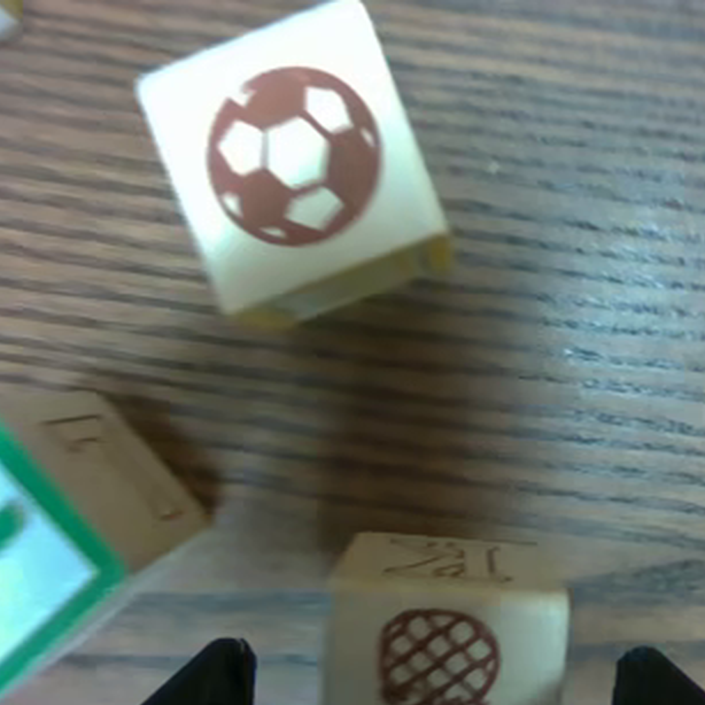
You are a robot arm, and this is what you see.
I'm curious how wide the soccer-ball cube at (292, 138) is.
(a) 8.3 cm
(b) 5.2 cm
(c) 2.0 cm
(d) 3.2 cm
c
